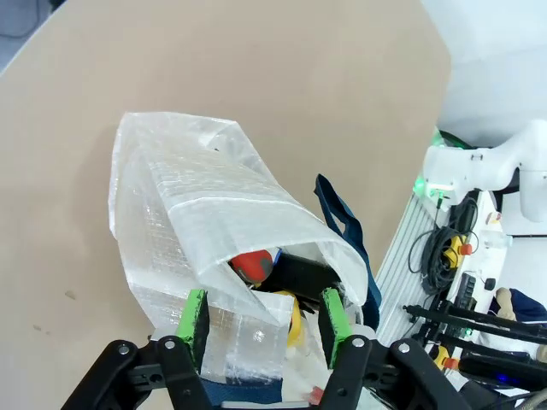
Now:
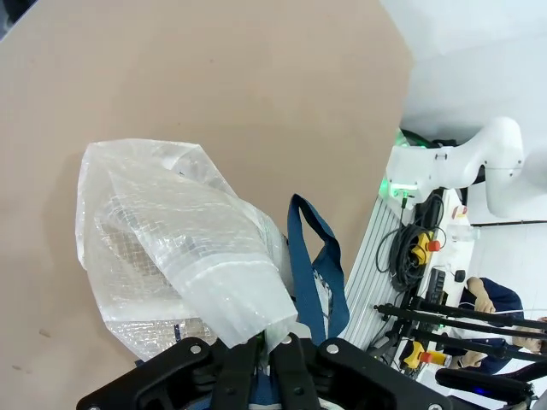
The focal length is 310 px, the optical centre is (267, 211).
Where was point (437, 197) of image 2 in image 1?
[472, 201]
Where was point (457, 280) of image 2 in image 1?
[487, 288]
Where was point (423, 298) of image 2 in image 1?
[452, 303]
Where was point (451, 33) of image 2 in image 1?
[489, 37]
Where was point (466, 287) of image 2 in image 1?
[495, 296]
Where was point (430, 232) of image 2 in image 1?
[463, 236]
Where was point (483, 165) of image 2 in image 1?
[518, 167]
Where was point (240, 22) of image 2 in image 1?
[281, 11]
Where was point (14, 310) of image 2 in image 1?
[43, 269]
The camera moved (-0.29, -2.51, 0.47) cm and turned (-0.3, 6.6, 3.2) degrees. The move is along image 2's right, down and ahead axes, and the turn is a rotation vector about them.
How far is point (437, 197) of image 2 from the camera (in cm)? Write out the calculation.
In image 1: (472, 201)
Lens distortion: too large to triangulate
Estimated depth ≈ 88.8 cm
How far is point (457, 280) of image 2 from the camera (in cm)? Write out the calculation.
In image 1: (487, 288)
Lens distortion: too large to triangulate
Estimated depth ≈ 103.0 cm
